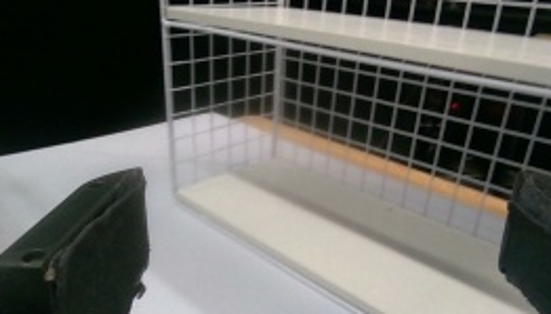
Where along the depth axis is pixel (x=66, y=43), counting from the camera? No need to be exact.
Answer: 78 centimetres.
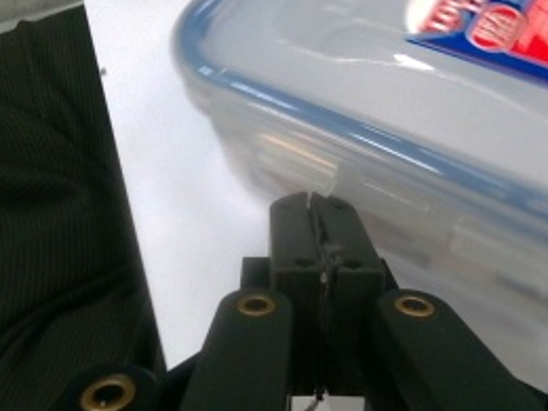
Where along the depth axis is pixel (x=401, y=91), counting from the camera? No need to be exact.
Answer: 15 centimetres.
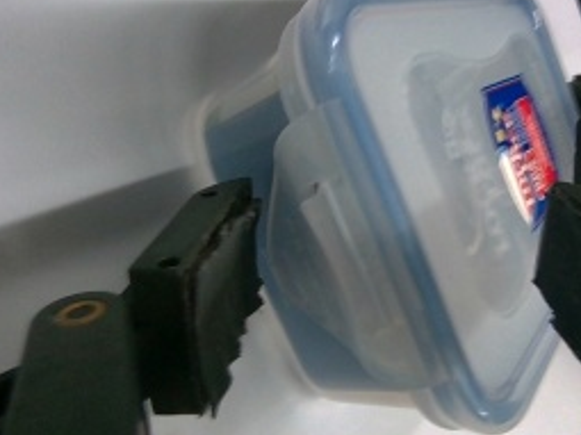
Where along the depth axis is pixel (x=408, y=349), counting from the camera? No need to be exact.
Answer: 9 centimetres.
